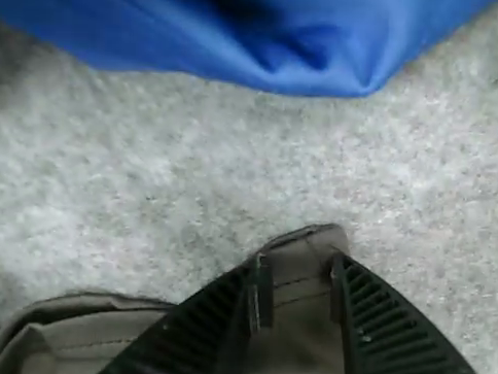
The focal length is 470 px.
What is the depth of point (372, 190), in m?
0.13
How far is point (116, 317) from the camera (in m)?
0.14
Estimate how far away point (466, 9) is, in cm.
9.4
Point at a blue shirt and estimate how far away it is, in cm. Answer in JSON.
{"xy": [283, 14], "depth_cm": 9.4}
